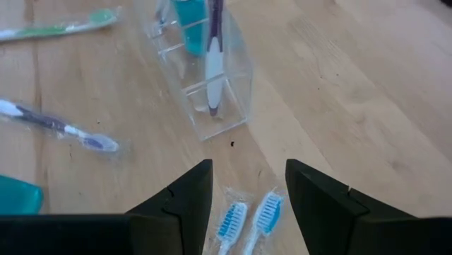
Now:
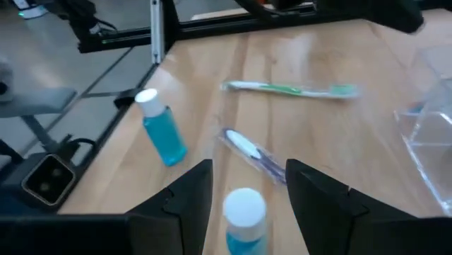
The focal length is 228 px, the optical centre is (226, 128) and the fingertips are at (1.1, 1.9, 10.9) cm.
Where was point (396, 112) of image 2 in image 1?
[147, 29]
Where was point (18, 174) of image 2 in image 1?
out of view
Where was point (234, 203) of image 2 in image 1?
out of view
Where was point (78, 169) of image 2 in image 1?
out of view
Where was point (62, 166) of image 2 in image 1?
out of view
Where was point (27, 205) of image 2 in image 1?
out of view
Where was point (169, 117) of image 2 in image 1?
out of view
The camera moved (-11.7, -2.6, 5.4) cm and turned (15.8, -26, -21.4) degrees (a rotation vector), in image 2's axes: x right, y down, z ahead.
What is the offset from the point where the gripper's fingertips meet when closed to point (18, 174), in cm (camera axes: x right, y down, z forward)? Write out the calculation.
In image 1: out of view, so can't triangulate
Depth by eye ≈ 22.8 cm
Right of the camera ≈ -21.2 cm
Down from the camera ≈ 4.7 cm
Offset = (right, down, depth) - fingertips = (-21.2, 4.7, 22.8) - (1.1, 1.9, 10.9) = (-22.3, 2.8, 11.9) cm
Between the fingers? no
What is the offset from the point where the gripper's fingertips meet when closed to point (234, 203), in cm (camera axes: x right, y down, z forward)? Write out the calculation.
In image 1: out of view, so can't triangulate
Depth by eye ≈ 12.3 cm
Right of the camera = (x - centre x) * depth / focal length = (234 - 226) * 12.3 / 228 = 0.4 cm
Down from the camera = (y - centre y) * depth / focal length = (203 - 128) * 12.3 / 228 = 4.0 cm
Offset = (right, down, depth) - fingertips = (0.4, 4.0, 12.3) - (1.1, 1.9, 10.9) = (-0.7, 2.1, 1.4) cm
Between the fingers? no
